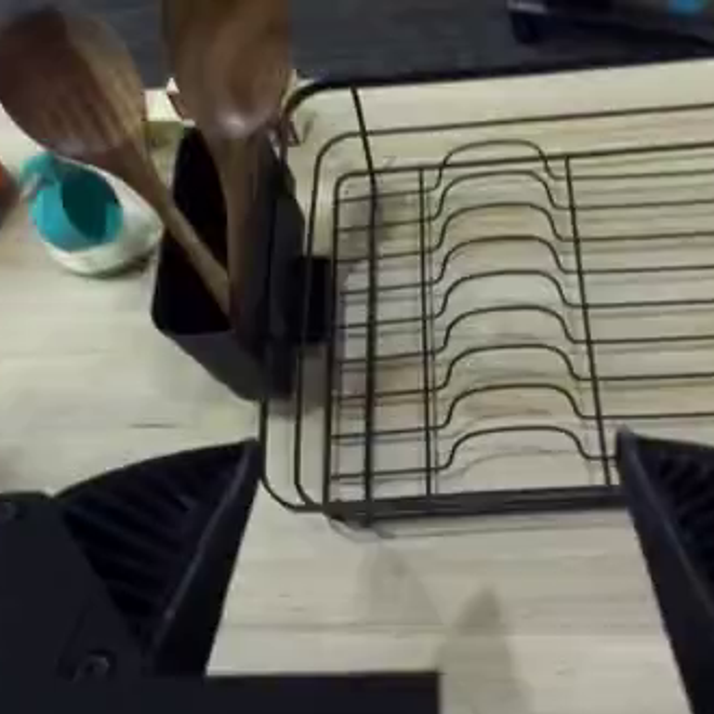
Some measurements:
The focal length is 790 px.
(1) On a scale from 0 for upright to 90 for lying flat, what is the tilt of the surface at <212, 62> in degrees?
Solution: 40 deg
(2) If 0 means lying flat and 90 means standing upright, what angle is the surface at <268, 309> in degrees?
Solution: 83 deg
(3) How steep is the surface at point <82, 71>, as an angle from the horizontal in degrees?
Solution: 56 deg
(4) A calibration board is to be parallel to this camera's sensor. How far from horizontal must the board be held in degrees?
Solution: 29 deg
